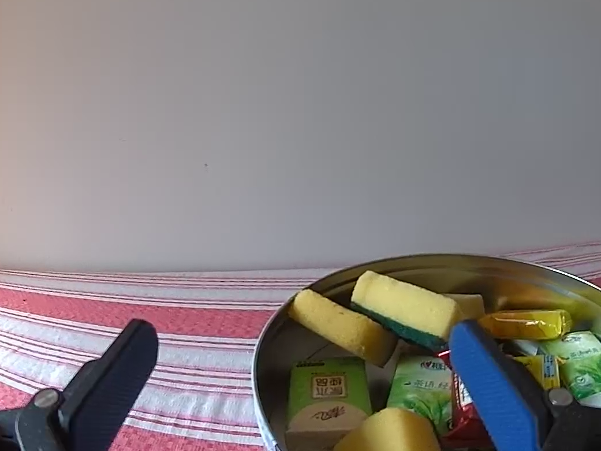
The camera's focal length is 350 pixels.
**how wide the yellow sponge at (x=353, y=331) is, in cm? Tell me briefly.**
The breadth of the yellow sponge at (x=353, y=331) is about 2.0 centimeters.

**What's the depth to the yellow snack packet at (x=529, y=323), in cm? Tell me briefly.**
Looking through the camera, the yellow snack packet at (x=529, y=323) is about 20.8 centimeters away.

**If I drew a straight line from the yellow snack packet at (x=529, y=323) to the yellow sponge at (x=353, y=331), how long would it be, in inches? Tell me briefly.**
The yellow snack packet at (x=529, y=323) and the yellow sponge at (x=353, y=331) are 5.4 inches apart.

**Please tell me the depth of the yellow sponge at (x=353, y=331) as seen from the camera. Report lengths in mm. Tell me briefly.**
The range from the camera to the yellow sponge at (x=353, y=331) is 187 millimeters.

